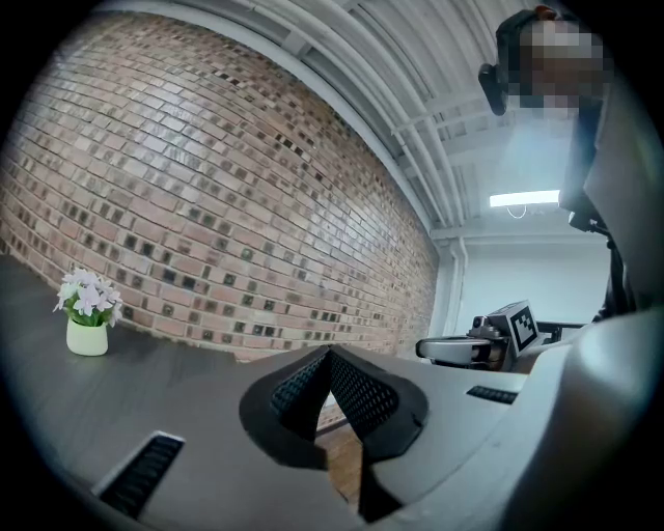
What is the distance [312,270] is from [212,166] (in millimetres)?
663

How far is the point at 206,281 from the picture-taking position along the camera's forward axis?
0.498 meters

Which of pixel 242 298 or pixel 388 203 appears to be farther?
pixel 388 203

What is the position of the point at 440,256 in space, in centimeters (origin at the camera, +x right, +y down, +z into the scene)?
(214.9, -13.6, 273.1)

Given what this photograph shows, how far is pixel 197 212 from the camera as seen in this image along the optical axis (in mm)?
465

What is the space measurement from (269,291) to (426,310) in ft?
8.072

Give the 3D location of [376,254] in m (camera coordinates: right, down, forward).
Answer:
(0.349, -0.070, 1.199)

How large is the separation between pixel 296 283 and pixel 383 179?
1.202 m

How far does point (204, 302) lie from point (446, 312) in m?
3.128

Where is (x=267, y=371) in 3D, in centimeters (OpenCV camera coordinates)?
(-3.1, 5.3, 6.4)

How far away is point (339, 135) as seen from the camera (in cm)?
93.1

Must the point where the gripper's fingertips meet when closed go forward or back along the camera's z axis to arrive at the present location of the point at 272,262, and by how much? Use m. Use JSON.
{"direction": "forward", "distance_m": 0.561}

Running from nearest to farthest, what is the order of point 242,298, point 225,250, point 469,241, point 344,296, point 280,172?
point 225,250
point 242,298
point 280,172
point 344,296
point 469,241

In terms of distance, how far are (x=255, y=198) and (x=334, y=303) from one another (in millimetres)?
696

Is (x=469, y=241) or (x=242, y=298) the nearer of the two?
(x=242, y=298)

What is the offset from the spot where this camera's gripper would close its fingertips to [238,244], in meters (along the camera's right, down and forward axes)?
(-0.384, -0.131, 0.464)

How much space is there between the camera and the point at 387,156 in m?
1.353

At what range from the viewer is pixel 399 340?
1582 millimetres

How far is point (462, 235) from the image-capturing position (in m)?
1.886

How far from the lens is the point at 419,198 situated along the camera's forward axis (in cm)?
197.5

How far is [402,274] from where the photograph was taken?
1527 mm

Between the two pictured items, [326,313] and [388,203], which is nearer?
[326,313]

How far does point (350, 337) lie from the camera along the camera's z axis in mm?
1020

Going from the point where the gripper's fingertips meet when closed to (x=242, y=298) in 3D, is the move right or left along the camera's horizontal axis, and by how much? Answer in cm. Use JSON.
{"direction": "left", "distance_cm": 37.5}

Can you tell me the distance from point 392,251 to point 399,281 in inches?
13.46

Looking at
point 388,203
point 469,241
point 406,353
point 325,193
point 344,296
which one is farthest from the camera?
point 469,241

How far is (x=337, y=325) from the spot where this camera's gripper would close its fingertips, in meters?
0.894
